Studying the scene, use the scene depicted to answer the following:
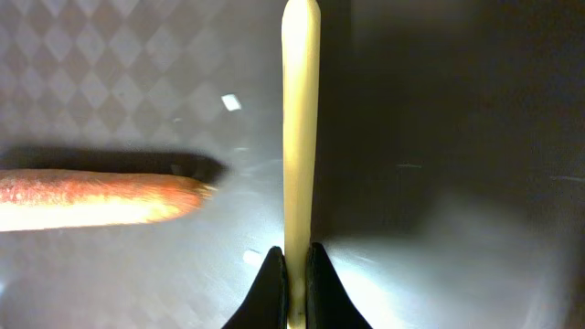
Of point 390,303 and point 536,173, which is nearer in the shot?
point 536,173

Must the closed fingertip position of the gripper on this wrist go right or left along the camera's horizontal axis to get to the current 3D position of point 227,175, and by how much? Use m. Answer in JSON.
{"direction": "left", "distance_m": 0.024}

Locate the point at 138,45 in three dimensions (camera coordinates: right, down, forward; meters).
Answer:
(-0.058, -0.045, 0.113)

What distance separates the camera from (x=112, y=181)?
11.2cm

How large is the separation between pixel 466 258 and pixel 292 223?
5.7 cm

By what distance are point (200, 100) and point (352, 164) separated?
0.06 metres

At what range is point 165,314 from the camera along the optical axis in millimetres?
140

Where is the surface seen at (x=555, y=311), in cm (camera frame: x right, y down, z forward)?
(8.0, 4.5, 8.9)

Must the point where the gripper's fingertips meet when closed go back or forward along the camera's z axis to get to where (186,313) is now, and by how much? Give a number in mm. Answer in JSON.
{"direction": "forward", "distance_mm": 41}

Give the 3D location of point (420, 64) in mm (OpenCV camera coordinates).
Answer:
(38, -29, 86)

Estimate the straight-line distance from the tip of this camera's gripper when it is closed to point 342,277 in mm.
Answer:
24

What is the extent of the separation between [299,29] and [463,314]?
0.10 m

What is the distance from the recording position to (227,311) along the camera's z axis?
0.197 ft

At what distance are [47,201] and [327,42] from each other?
0.398ft

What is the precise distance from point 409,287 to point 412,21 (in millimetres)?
85

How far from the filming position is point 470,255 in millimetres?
93

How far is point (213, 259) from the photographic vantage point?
124 millimetres

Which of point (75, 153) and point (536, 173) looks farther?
point (75, 153)

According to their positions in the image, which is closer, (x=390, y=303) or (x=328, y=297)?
(x=328, y=297)

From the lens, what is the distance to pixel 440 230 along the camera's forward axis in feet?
0.31

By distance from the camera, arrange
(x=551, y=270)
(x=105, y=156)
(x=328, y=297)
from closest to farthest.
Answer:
(x=328, y=297) → (x=551, y=270) → (x=105, y=156)

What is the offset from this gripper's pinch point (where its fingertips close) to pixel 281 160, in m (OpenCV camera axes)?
(-0.003, -0.036, 0.010)

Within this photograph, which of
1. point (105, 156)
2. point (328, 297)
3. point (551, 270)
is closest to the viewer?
point (328, 297)

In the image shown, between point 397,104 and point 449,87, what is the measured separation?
0.01 meters

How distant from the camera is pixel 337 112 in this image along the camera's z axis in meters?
0.10

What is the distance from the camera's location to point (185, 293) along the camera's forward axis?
0.13 metres

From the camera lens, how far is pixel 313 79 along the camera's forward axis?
0.265ft
